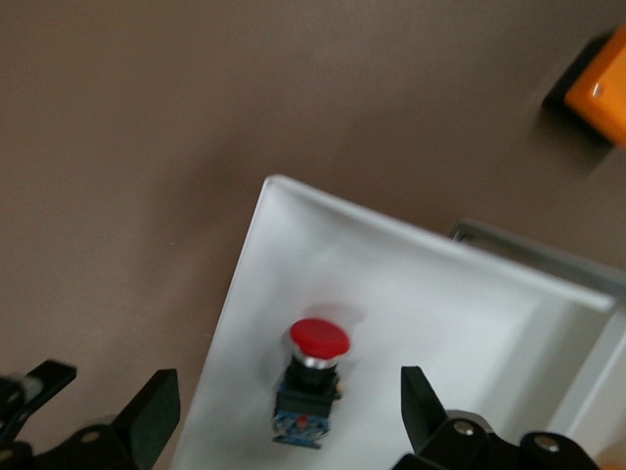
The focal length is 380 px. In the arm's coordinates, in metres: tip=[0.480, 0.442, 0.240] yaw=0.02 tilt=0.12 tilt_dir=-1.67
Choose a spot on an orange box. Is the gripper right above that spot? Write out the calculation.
Orange box: pixel (597, 97)
Going straight down, the gripper lands at: (299, 291)
Gap right in the picture ≈ 0.245 m
Gap up in the picture ≈ 0.132 m
Picture right, in the arm's axes = (cos(yaw), sin(yaw)) = (cos(0.02), sin(0.02)) = (1.000, 0.020)
Picture up, in the arm's axes = (-sin(yaw), cos(yaw)) = (-0.020, 1.000)
Move = gap right × picture right + gap up × picture up = 0.245 × (1.000, 0.020) + 0.132 × (-0.020, 1.000) = (0.242, 0.137) m
Target = tip + move = (0.480, 0.442) + (0.242, 0.137) = (0.722, 0.579) m
Distance to move = √(0.242² + 0.137²) = 0.278 m
Lined up (within 0.02 m)? 0.278 ≥ 0.02, so no
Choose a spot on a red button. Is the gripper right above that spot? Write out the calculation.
Red button: pixel (318, 337)
Going straight down, the gripper lands at: (299, 291)
Gap right in the picture ≈ 0.013 m
Gap up in the picture ≈ -0.023 m
Picture right, in the arm's axes = (cos(yaw), sin(yaw)) = (cos(0.02), sin(0.02)) = (1.000, 0.020)
Picture up, in the arm's axes = (-sin(yaw), cos(yaw)) = (-0.020, 1.000)
Move = gap right × picture right + gap up × picture up = 0.013 × (1.000, 0.020) + (-0.023) × (-0.020, 1.000) = (0.013, -0.023) m
Target = tip + move = (0.480, 0.442) + (0.013, -0.023) = (0.493, 0.419) m
Distance to move = √(0.013² + (-0.023)²) = 0.026 m
Lined up (within 0.02 m)? 0.026 ≥ 0.02, so no
